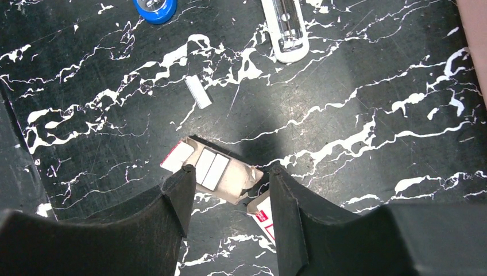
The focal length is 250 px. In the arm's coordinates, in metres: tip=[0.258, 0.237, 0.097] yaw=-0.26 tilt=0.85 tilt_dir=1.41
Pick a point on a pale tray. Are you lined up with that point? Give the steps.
Pale tray: pixel (238, 173)
Where the gripper would land if lowered straight down: (244, 156)
Offset right in the picture ≈ -0.005 m
Offset up in the picture ≈ -0.016 m
Picture right, in the arm's axes = (cos(yaw), sin(yaw)) = (cos(-0.26), sin(-0.26)) = (0.966, -0.257)
Picture up, in the arm's axes = (-sin(yaw), cos(yaw)) = (0.257, 0.966)
Move = offset right · picture right + offset up · picture up = -0.005 · (0.966, -0.257) + (-0.016) · (0.257, 0.966) = (-0.009, -0.014) m
Target = tip + move = (0.258, 0.237) + (-0.009, -0.014) = (0.249, 0.223) m
Length of the move = √((-0.009)² + (-0.014)²) = 0.017 m
Lined up (within 0.02 m)? 0.017 < 0.02, so yes
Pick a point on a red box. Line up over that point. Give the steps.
Red box: pixel (263, 214)
Where the gripper would land if lowered straight down: (244, 156)
Offset right in the picture ≈ 0.017 m
Offset up in the picture ≈ -0.046 m
Picture right, in the arm's axes = (cos(yaw), sin(yaw)) = (cos(-0.26), sin(-0.26)) = (0.966, -0.257)
Picture up, in the arm's axes = (-sin(yaw), cos(yaw)) = (0.257, 0.966)
Move = offset right · picture right + offset up · picture up = 0.017 · (0.966, -0.257) + (-0.046) · (0.257, 0.966) = (0.005, -0.049) m
Target = tip + move = (0.258, 0.237) + (0.005, -0.049) = (0.263, 0.188) m
Length of the move = √(0.005² + (-0.049)²) = 0.049 m
Already lined up (within 0.02 m)? 0.049 ≥ 0.02, so no
